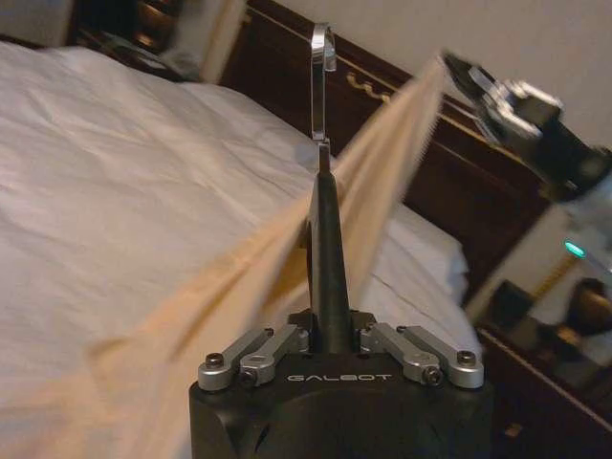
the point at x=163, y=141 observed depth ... 120 centimetres
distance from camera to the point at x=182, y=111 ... 144 centimetres
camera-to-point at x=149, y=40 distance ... 236 centimetres
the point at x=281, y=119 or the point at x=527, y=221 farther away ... the point at x=281, y=119
